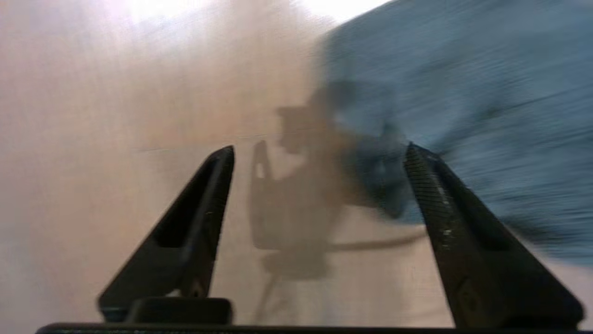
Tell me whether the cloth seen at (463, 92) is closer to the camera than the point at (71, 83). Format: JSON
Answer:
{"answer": true}
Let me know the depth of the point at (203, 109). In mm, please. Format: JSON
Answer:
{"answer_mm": 186}
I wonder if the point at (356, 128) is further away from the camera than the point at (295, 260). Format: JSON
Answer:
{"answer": false}
